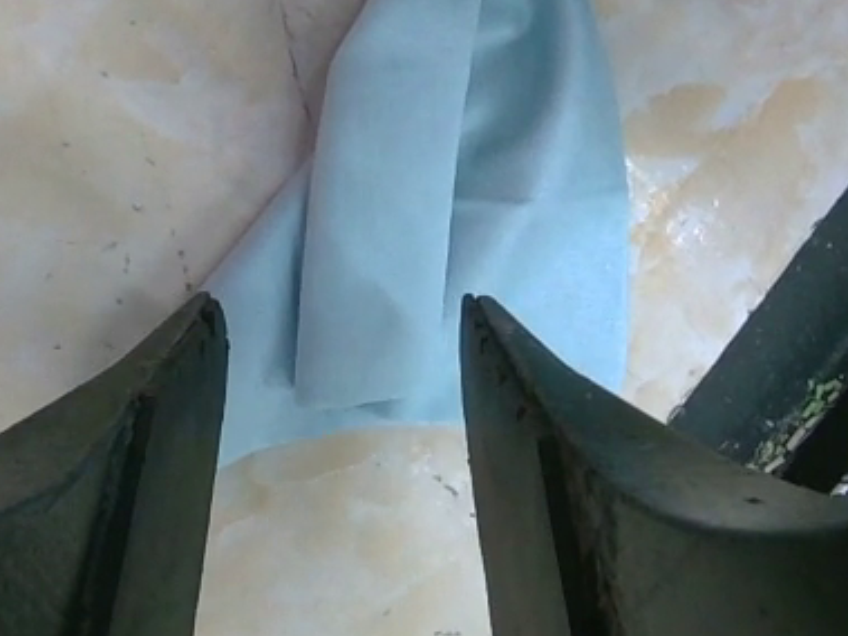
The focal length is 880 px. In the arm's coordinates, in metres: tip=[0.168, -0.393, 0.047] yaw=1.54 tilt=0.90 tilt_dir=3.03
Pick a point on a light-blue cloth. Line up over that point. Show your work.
Light-blue cloth: at (464, 173)
Spot straight below the gripper: (333, 307)
Error right in the image: about 0.027 m
Error up in the image: about 0.027 m
Image right, in the arm's axes = (cos(yaw), sin(yaw)) = (cos(1.54), sin(1.54)) = (0.031, 1.000)
Image up, in the arm's axes = (-sin(yaw), cos(yaw)) = (-1.000, 0.031)
Move = error right * image right + error up * image up = 0.027 * (0.031, 1.000) + 0.027 * (-1.000, 0.031) = (-0.026, 0.028) m
Goal = tip + move = (0.168, -0.393) + (-0.026, 0.028) = (0.142, -0.365) m
Distance to move = sqrt((-0.026)^2 + 0.028^2) = 0.038 m
Already lined up (within 0.02 m)? 0.038 >= 0.02, so no
